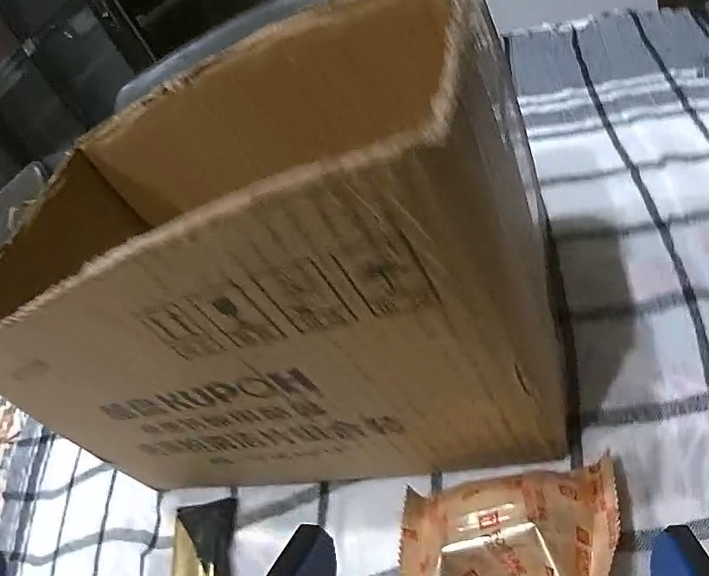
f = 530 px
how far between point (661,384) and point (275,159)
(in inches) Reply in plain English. Estimated: 8.5 inches.
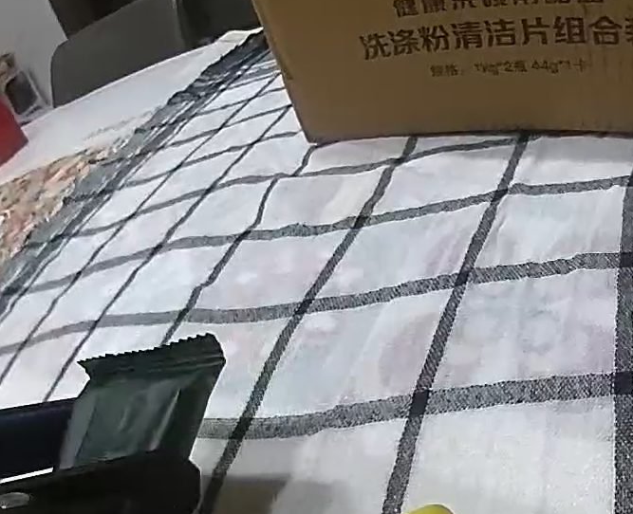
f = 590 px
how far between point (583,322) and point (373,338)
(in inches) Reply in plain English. Estimated: 2.7 inches.
